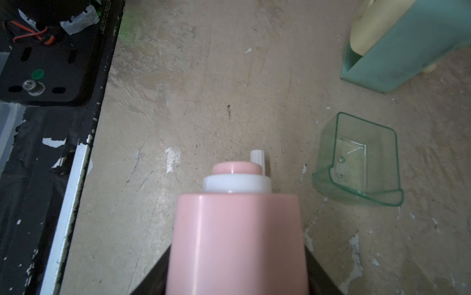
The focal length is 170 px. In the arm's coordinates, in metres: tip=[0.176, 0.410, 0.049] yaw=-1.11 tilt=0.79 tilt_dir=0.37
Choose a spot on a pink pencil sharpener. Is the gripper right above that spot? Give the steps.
Pink pencil sharpener: at (236, 229)
Going straight down, the gripper lands at: (235, 241)
Gap right in the image ~ -0.003 m
Gap up in the image ~ 0.010 m
Image right, in the arm's axes = (cos(yaw), sin(yaw)) = (cos(-1.11), sin(-1.11)) = (0.445, -0.896)
Image up, in the arm's axes = (-sin(yaw), cos(yaw)) = (0.896, 0.445)
Move = gap right * image right + gap up * image up = -0.003 * (0.445, -0.896) + 0.010 * (0.896, 0.445) = (0.008, 0.007) m
Goal = tip + move = (0.176, 0.410) + (0.008, 0.007) = (0.184, 0.417) m
Distance to move = sqrt(0.008**2 + 0.007**2) = 0.011 m
Lined up (within 0.02 m)? 0.011 < 0.02, so yes
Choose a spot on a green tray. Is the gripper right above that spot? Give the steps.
Green tray: at (362, 163)
Going straight down, the gripper lands at: (235, 241)
Gap right in the image ~ 0.125 m
Gap up in the image ~ 0.055 m
Image right, in the arm's axes = (cos(yaw), sin(yaw)) = (cos(-1.11), sin(-1.11)) = (0.445, -0.896)
Image up, in the arm's axes = (-sin(yaw), cos(yaw)) = (0.896, 0.445)
Move = gap right * image right + gap up * image up = 0.125 * (0.445, -0.896) + 0.055 * (0.896, 0.445) = (0.105, -0.088) m
Goal = tip + move = (0.176, 0.410) + (0.105, -0.088) = (0.281, 0.322) m
Distance to move = sqrt(0.105**2 + (-0.088)**2) = 0.137 m
Lined up (within 0.02 m)? 0.137 >= 0.02, so no
